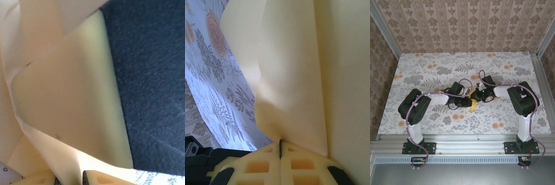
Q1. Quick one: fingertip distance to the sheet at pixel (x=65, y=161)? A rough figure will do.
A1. Roughly 1 cm

